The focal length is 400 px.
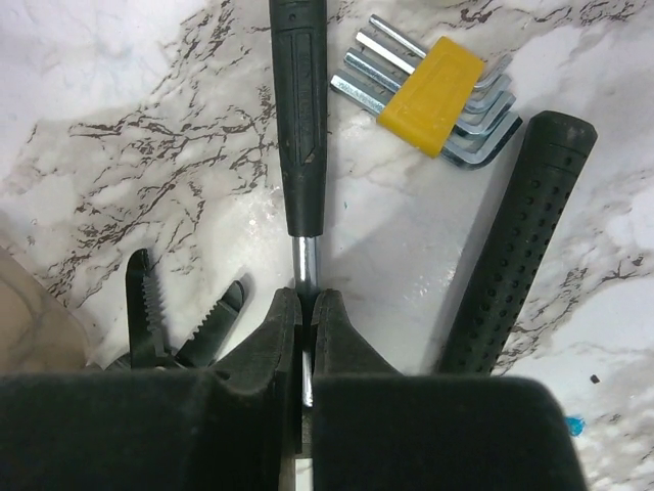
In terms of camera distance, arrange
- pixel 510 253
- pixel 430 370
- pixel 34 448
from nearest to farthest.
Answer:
1. pixel 34 448
2. pixel 510 253
3. pixel 430 370

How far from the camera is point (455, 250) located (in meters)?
0.145

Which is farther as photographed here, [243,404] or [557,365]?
[557,365]

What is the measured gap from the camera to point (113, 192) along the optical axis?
154 millimetres

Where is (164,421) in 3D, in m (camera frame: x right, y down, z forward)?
(-0.013, 0.014, 0.031)

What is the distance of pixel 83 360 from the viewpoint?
16.8cm

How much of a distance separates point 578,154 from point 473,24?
2.11 inches

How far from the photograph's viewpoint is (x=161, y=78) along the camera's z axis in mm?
143

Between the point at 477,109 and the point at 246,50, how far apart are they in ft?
0.266

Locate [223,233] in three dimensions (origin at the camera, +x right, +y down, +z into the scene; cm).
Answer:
(-4.1, -0.5, 15.3)

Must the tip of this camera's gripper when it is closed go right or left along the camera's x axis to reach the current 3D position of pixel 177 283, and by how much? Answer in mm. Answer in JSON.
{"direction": "left", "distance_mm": 54}

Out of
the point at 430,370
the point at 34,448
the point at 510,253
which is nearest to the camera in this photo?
the point at 34,448

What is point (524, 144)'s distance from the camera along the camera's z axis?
0.126 m

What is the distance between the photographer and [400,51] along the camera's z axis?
13.2cm

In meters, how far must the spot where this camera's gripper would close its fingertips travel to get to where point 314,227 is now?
0.029

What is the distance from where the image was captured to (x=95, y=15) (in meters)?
0.141

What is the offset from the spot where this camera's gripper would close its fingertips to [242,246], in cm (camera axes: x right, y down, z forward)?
(-2.7, -2.0, 0.4)

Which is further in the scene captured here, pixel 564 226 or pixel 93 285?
pixel 93 285

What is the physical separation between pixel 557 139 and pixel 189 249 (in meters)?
0.132

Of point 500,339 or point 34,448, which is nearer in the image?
point 34,448

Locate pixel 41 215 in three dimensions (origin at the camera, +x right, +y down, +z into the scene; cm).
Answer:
(-11.6, -1.3, 15.9)

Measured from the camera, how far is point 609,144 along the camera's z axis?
132 millimetres

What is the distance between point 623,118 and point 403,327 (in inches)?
4.04

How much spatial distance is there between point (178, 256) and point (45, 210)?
0.058 m

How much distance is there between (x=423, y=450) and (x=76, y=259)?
17.2 centimetres

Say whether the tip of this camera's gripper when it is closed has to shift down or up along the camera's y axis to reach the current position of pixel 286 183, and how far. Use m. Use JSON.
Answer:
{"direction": "up", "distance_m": 0.041}

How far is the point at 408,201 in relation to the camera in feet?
0.469
